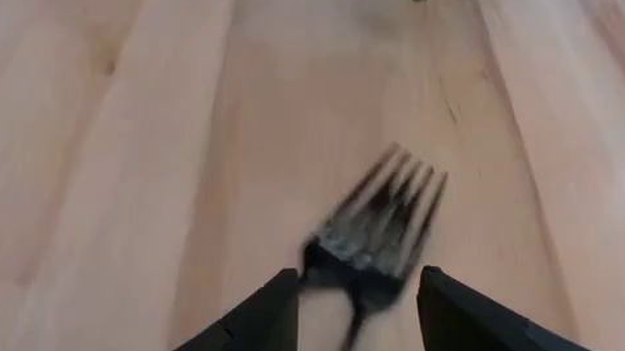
Am I, at my fingertips, closer than 9.3 centimetres to the dark fork at pixel <362, 249>?
=> Yes.
